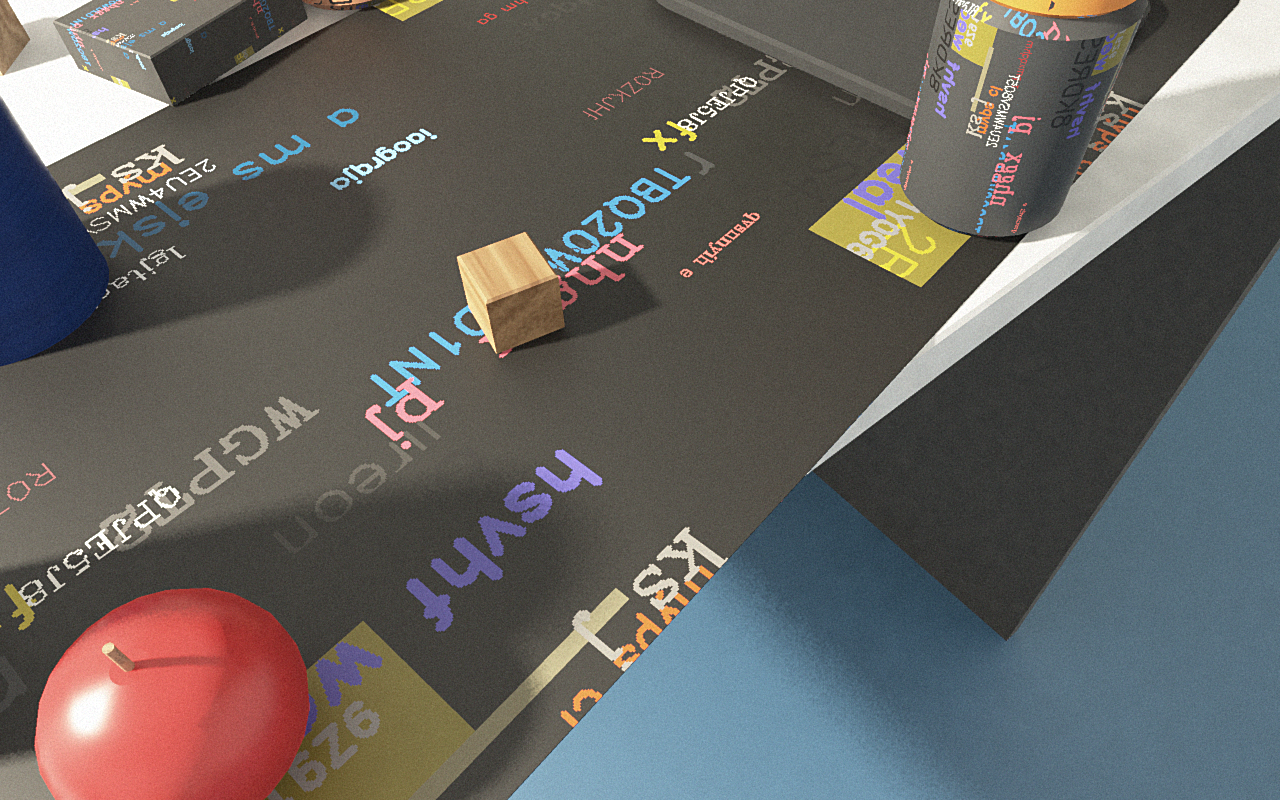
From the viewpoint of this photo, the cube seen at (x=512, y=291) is 32.2 cm away.
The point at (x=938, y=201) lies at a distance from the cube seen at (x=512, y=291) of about 17.4 cm.
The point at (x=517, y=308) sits 32.8 cm from the camera.
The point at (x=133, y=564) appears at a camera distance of 28.9 cm.
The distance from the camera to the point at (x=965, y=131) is 33.8 cm.
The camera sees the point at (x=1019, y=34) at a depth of 30.3 cm.
